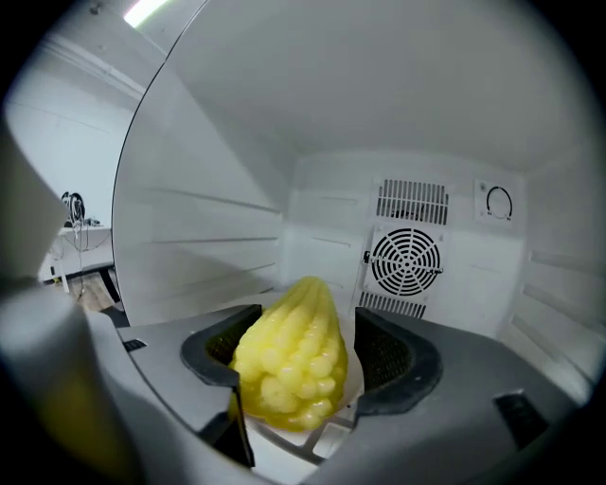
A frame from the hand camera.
further back: pixel (x=264, y=224) or pixel (x=239, y=188) = Pixel (x=264, y=224).
pixel (x=395, y=187) distance from lens = 6 in.
Euclidean pixel (x=343, y=251)–pixel (x=347, y=152) = 5 in.
distance pixel (x=395, y=187) to pixel (x=239, y=188) = 7 in.
distance from camera to pixel (x=347, y=152) = 7 in.
lens-to-pixel (x=386, y=224) distance = 6 in.
distance from pixel (x=264, y=224) to pixel (x=269, y=171) = 3 in.
